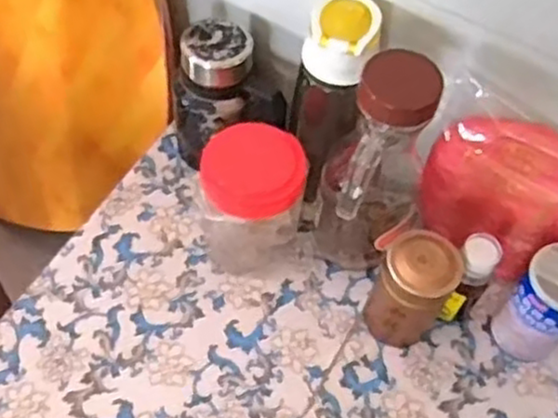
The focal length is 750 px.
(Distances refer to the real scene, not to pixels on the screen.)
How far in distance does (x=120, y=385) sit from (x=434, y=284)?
301mm

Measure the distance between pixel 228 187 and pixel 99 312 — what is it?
185 millimetres

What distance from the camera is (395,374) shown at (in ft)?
2.350

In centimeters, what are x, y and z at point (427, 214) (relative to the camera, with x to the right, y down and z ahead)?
(15.0, 0.6, 77.0)

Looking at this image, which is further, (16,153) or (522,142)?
(16,153)

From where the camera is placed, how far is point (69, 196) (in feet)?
3.760

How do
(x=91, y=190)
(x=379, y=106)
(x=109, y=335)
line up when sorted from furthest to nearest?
1. (x=91, y=190)
2. (x=109, y=335)
3. (x=379, y=106)

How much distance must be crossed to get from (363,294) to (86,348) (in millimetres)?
274

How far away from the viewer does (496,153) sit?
26.37 inches

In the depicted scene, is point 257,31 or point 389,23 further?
point 257,31

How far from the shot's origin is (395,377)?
0.714m

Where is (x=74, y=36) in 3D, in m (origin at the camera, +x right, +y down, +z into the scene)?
(-0.225, -0.190, 0.823)

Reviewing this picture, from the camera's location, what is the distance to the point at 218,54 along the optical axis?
70.2 cm

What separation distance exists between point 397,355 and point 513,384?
0.367 feet

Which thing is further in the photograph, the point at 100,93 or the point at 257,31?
the point at 100,93

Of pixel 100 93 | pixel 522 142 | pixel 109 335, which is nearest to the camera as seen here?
pixel 522 142

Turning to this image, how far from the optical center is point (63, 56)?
2.833 ft

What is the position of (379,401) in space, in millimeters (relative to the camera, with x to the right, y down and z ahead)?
(93, 178, 701)

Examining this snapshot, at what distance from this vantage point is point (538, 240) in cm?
70.2

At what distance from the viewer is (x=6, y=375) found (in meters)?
0.690

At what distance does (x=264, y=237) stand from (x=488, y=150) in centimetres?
22.2

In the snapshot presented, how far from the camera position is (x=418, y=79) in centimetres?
58.4

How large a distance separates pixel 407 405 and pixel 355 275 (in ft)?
0.454
